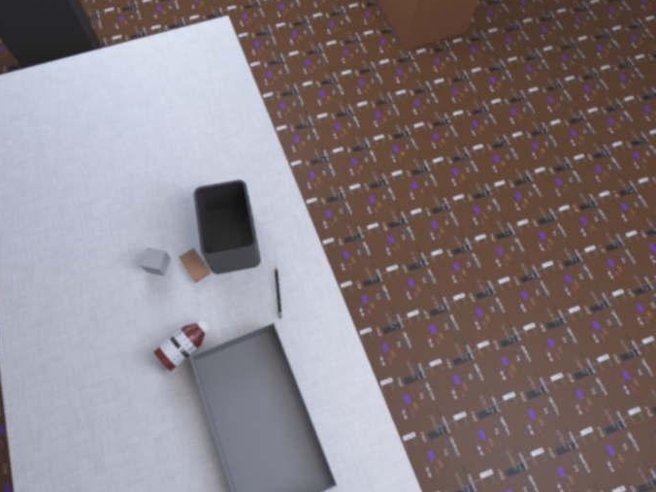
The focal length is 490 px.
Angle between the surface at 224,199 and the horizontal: 90 degrees
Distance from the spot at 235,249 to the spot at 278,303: 15 cm
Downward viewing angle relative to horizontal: 67 degrees
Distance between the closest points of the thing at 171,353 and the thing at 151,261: 13 cm
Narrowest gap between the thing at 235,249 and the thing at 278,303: 3 cm
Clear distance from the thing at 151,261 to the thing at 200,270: 2 cm
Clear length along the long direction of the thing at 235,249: 15 cm
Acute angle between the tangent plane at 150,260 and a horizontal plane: 0 degrees
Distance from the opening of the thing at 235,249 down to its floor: 10 cm
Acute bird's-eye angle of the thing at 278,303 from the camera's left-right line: 83 degrees
